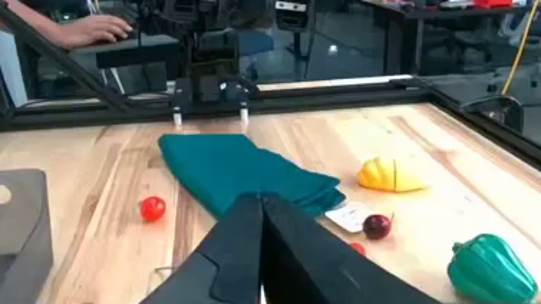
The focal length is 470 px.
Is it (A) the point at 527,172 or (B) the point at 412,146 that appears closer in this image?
(A) the point at 527,172

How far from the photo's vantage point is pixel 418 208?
0.49 meters

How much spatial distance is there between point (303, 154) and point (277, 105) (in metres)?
0.19

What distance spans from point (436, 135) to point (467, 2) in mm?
2199

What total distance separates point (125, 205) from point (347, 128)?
35.6 centimetres

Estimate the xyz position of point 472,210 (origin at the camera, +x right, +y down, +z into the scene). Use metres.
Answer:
(0.197, 0.056, 0.483)

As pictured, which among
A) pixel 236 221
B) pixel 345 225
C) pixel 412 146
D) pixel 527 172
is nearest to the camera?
pixel 236 221

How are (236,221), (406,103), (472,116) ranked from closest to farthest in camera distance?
(236,221)
(472,116)
(406,103)

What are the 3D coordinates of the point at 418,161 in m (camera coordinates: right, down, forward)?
(0.179, 0.011, 0.593)

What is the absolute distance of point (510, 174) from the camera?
0.56 meters

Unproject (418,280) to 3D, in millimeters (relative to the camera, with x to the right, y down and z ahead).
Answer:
(115, 101, 384)

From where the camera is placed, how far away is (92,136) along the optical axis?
0.69m

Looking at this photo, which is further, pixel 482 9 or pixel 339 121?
pixel 482 9

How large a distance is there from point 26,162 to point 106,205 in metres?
0.19

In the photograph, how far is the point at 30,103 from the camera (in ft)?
2.67

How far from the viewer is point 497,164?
0.58 meters

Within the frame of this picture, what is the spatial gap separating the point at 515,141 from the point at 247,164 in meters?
0.34

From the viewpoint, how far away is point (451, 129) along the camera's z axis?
691 millimetres

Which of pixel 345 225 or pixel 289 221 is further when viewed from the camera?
pixel 345 225

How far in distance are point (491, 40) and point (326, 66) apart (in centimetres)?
152.1

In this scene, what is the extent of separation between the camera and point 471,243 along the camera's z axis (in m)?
0.36

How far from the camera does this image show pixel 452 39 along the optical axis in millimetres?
4302

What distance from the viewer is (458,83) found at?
4.05 m
